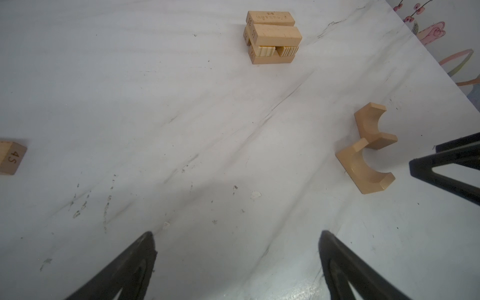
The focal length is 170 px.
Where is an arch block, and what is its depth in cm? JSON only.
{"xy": [373, 124], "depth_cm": 26.6}
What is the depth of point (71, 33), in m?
0.216
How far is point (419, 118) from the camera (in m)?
0.322
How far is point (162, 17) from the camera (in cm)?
26.5
